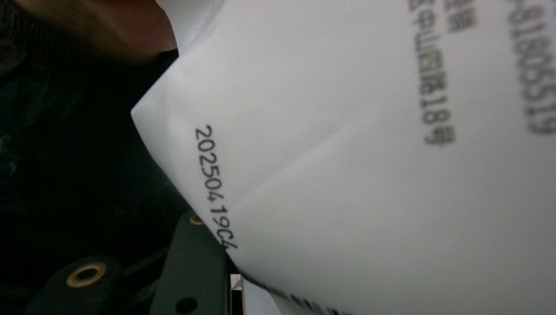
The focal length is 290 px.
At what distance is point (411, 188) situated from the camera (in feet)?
0.164

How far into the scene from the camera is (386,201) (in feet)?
0.170

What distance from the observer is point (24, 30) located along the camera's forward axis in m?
0.103

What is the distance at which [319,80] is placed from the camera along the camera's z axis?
0.181 feet
